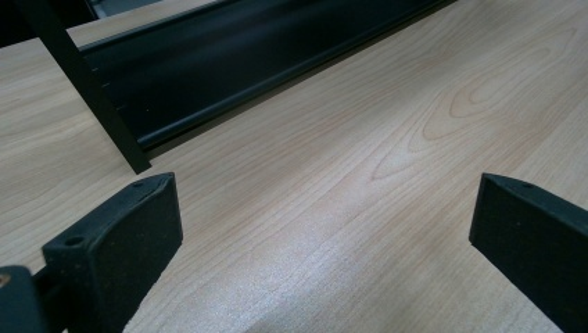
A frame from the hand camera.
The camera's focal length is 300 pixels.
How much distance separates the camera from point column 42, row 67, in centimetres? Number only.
25.2
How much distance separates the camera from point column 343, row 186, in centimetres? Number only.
13.8
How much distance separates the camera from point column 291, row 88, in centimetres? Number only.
19.9
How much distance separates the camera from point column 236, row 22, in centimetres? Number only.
26.0
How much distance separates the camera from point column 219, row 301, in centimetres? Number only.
10.5
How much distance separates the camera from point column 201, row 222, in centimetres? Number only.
13.0
